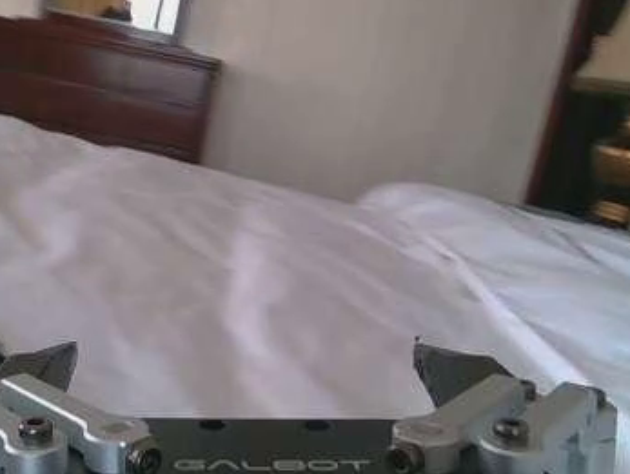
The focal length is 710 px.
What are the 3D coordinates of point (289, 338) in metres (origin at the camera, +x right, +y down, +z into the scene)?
(-0.023, 0.085, 0.603)

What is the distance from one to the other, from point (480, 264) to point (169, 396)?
60.6 centimetres

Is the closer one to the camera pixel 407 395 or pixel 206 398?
pixel 206 398

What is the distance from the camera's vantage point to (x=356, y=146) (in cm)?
355.3

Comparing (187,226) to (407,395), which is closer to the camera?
(407,395)

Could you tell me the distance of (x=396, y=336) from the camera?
68.5 centimetres

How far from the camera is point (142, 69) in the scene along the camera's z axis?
9.566ft

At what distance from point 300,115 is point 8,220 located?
2.836m

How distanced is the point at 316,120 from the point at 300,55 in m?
0.328

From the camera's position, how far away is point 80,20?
10.697 feet

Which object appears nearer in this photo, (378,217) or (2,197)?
(2,197)

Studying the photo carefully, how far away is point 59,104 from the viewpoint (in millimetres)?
2905

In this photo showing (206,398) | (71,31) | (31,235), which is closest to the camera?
(206,398)

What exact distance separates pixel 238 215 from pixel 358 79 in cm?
252.2

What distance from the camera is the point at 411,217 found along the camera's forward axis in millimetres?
1358

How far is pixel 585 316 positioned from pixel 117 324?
488mm

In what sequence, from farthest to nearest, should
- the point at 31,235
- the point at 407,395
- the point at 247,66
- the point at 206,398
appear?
the point at 247,66 > the point at 31,235 > the point at 407,395 > the point at 206,398

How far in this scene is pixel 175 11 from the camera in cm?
328.1

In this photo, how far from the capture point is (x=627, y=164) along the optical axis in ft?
7.514

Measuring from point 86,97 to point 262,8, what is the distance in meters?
0.994

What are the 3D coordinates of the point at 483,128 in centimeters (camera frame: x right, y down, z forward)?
(81.1, -53.6, 358.3)

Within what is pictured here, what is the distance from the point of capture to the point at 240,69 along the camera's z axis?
342.5 cm

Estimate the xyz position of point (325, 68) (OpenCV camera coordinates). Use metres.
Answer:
(0.049, -0.823, 3.460)
